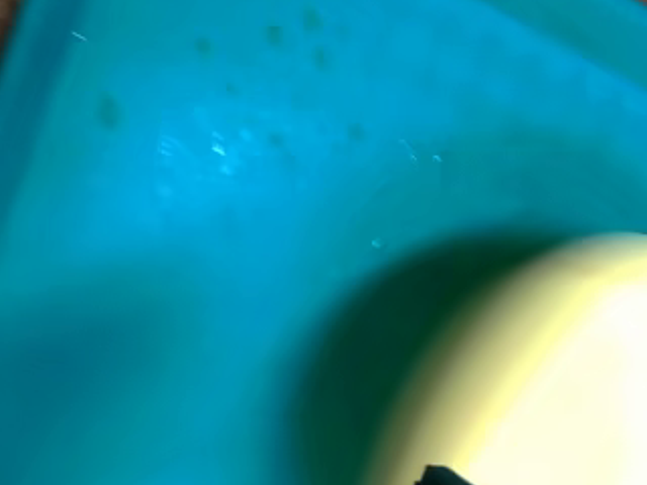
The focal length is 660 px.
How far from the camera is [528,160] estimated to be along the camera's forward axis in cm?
23.1

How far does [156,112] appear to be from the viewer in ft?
0.582

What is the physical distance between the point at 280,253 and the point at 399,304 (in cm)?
4.5

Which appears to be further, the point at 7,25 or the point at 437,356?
the point at 437,356

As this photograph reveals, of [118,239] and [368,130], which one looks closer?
[118,239]

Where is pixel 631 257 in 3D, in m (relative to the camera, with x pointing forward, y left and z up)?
(0.245, -0.102, -0.005)

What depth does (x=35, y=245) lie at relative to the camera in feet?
0.551

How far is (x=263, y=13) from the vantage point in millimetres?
187

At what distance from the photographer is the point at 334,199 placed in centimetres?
20.4

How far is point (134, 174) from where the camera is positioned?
17.7cm

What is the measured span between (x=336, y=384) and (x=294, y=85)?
0.094 meters

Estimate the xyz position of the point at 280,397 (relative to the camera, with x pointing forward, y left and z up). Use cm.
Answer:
(20.5, 1.4, -4.8)

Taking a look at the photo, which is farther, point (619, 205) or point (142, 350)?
point (619, 205)

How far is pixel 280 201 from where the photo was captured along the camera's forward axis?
197 millimetres

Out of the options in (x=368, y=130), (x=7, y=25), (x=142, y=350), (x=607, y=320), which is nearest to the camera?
(x=7, y=25)

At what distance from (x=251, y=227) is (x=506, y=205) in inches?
3.46

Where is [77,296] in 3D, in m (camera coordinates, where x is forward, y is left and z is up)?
(0.174, 0.068, -0.015)

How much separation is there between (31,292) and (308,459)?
10.3 centimetres

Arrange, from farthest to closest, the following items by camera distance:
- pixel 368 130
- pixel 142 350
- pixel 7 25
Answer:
pixel 368 130 → pixel 142 350 → pixel 7 25

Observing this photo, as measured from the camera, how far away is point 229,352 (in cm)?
19.6

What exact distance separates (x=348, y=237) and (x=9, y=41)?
0.112 metres

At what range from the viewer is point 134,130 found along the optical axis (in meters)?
0.176
